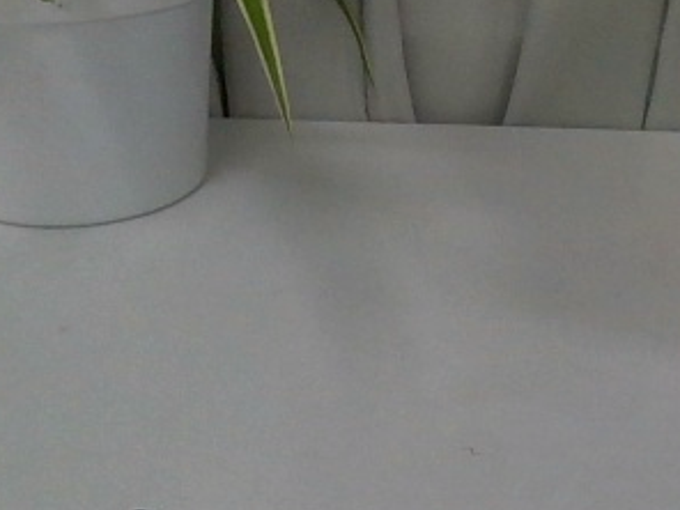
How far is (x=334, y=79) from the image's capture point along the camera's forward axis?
0.657 m

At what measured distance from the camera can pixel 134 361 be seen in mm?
407

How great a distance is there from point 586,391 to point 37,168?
307mm

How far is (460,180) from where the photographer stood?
0.589 meters

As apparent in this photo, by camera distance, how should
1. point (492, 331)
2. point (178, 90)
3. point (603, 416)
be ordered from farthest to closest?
point (178, 90) > point (492, 331) > point (603, 416)

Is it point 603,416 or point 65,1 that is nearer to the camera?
point 603,416

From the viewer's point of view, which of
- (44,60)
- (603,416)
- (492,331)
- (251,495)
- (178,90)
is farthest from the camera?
(178,90)

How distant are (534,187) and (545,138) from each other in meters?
0.098

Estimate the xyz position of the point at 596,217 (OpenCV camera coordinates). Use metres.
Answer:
(0.150, -0.023, 0.533)

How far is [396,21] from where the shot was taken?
0.627 meters

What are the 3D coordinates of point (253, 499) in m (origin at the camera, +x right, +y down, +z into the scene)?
(-0.030, 0.086, 0.321)

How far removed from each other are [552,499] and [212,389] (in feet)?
0.490

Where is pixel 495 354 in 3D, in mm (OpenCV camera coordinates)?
(69, 44, 401)

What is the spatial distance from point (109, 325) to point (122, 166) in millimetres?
116

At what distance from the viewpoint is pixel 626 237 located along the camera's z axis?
1.659 feet

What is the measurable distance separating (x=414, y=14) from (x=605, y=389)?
0.338m

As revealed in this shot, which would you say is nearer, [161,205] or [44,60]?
[44,60]

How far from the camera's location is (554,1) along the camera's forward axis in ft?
1.995

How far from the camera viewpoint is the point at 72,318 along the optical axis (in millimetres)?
441

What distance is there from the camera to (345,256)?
49.2 centimetres

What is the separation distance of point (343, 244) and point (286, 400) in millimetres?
148

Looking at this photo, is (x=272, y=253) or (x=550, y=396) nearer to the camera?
(x=550, y=396)

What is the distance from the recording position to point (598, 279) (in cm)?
46.4
